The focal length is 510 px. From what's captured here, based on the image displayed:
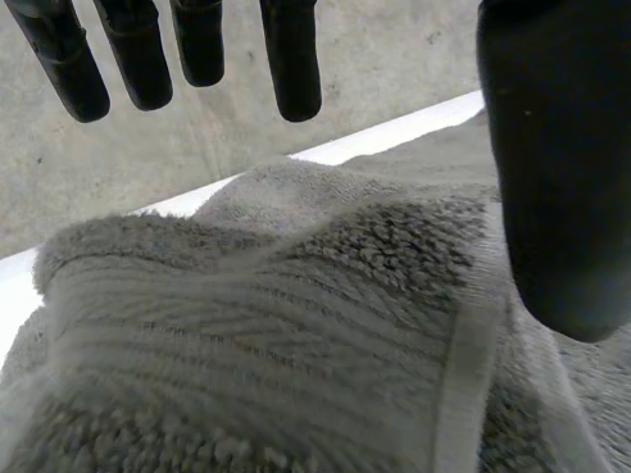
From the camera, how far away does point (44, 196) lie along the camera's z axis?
61.0cm

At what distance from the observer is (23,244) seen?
0.608 metres

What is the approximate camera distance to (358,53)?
769mm

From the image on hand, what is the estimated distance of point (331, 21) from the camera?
740mm

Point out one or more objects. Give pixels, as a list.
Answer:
- bunched cloth (267, 340)

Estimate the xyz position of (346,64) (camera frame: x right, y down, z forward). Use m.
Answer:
(0.047, -0.262, 0.763)

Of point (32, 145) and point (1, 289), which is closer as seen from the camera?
point (1, 289)

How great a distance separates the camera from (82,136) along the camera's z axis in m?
0.617

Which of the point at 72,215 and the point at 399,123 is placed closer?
the point at 72,215

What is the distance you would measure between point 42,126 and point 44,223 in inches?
4.76

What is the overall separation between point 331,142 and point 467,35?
12.78 inches

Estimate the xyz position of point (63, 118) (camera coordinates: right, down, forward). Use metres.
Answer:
(-0.312, -0.146, 0.604)

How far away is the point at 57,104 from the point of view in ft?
1.965

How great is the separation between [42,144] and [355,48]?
0.464m

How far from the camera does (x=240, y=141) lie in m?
0.711

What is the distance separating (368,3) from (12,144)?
538 mm

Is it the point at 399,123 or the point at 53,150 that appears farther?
the point at 399,123

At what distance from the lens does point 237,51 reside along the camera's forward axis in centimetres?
68.7
